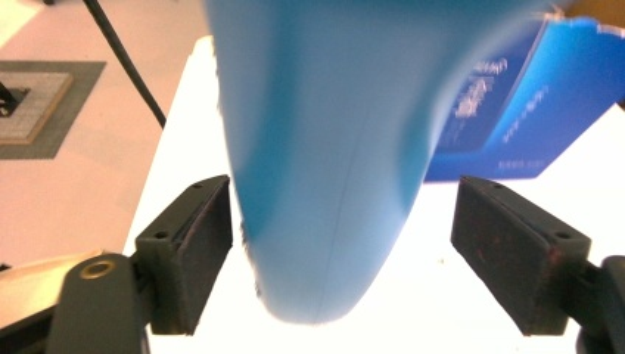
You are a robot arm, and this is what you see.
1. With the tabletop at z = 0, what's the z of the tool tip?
0.151 meters
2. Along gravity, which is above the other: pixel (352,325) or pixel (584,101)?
pixel (584,101)
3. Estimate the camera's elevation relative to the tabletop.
0.240 meters
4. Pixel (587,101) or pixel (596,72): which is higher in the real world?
pixel (596,72)
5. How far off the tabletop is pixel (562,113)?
0.117 meters
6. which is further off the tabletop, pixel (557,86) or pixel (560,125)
pixel (557,86)
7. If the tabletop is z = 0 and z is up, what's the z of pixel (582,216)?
0.000 meters
